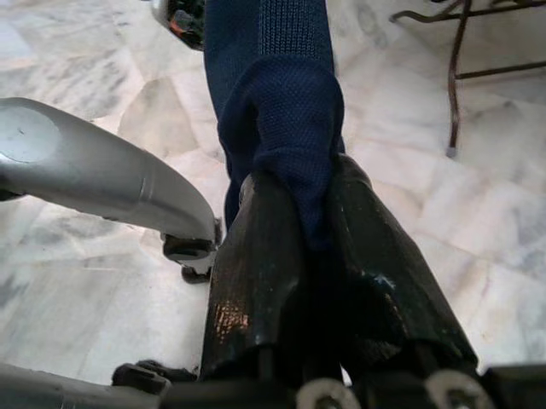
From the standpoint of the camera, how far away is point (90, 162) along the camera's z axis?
0.33 meters

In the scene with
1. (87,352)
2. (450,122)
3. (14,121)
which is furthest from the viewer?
(450,122)

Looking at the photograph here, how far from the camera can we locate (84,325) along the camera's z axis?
2.745ft

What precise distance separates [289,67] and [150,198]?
34.8 centimetres

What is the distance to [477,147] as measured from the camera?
1009 millimetres

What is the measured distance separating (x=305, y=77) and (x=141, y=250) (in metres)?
0.92

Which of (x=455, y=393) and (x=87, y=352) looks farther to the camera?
(x=87, y=352)

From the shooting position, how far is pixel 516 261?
83.7 centimetres

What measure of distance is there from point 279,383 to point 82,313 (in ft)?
3.10

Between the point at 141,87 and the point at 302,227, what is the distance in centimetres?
121.7

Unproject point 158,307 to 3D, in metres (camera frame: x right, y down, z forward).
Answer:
(-0.280, 0.261, 0.837)

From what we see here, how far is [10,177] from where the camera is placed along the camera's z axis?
0.30 m

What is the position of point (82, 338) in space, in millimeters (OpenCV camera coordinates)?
(-460, 334, 824)

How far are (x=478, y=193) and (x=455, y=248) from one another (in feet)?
0.59

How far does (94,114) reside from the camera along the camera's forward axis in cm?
109.5

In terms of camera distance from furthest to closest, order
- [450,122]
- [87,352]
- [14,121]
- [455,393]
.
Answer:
[450,122] > [87,352] > [14,121] > [455,393]

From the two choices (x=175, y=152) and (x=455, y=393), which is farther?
(x=175, y=152)

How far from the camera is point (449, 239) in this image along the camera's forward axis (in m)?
0.89

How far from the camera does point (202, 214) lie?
0.50m

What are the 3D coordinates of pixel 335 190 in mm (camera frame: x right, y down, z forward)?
(12, -2, 67)

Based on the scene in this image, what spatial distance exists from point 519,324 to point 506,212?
28.2 cm

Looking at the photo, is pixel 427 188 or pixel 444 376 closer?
pixel 444 376

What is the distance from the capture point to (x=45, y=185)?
31.3 cm
